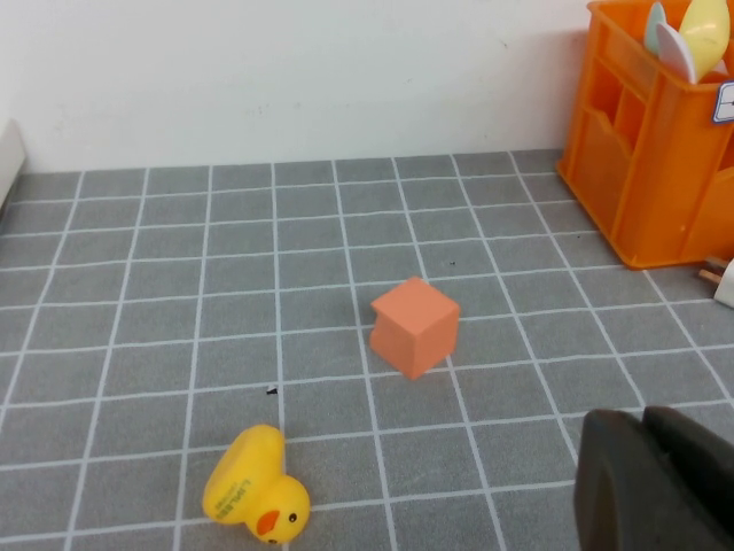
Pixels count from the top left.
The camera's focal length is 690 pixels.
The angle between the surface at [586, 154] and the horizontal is 89 degrees.
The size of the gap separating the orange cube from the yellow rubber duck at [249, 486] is 9.2 centimeters.
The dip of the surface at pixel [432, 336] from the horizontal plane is 89 degrees.
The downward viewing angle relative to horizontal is 39 degrees.
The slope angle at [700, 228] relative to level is 88 degrees.
